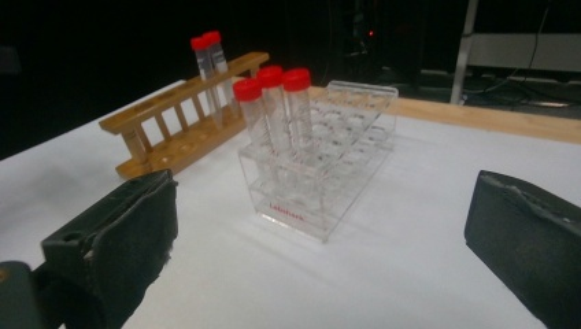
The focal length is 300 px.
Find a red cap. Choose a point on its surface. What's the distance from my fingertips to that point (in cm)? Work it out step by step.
Where the fingertips would meet: pixel (313, 181), depth ~ 11.2 cm
Red cap: pixel (298, 76), depth ~ 21.5 cm
Ahead = object depth - fingertip depth = 21.5 - 11.2 = 10.3 cm
Right of the fingertips ~ -0.3 cm
Down from the fingertips ~ -7.0 cm
Distance = sqrt(ahead**2 + right**2 + down**2) = sqrt(10.3**2 + (-0.3)**2 + (-7.0)**2) = 12.5 cm
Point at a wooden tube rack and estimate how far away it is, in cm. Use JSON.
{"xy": [184, 145], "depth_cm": 39.0}
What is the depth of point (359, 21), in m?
1.881
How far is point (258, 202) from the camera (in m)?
0.278
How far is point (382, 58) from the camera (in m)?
2.063
